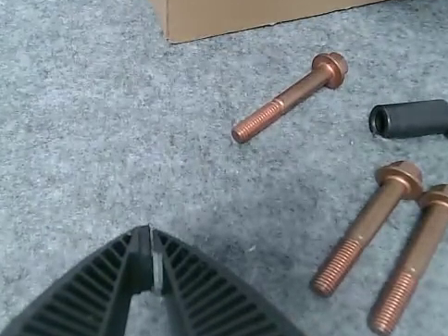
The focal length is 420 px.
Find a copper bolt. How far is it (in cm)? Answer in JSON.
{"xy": [329, 66], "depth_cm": 22.5}
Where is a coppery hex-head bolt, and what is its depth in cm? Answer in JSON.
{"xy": [443, 204], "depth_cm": 18.6}
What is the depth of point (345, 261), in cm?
17.7
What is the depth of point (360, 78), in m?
0.24
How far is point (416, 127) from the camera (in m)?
0.21
